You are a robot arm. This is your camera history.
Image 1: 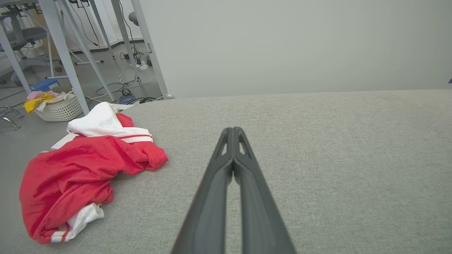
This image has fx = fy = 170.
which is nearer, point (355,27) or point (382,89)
Point (355,27)
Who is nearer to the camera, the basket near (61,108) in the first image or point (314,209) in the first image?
Point (314,209) in the first image
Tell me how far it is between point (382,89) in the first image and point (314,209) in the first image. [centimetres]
71.0 cm
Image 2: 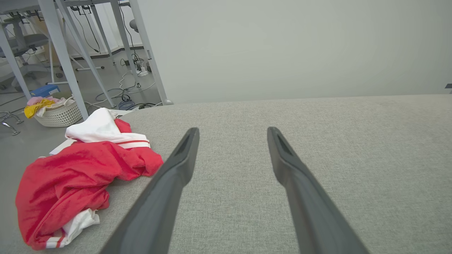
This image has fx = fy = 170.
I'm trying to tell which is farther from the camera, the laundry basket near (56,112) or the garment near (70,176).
The laundry basket
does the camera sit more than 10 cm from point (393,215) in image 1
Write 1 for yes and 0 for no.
1
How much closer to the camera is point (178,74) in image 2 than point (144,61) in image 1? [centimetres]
122.6 cm
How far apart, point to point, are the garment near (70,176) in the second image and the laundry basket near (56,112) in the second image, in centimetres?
115.1 cm
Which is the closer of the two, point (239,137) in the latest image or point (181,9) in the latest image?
Point (239,137) in the latest image
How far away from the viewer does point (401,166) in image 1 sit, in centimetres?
24.0 cm
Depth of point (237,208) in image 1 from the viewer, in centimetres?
22.0 cm
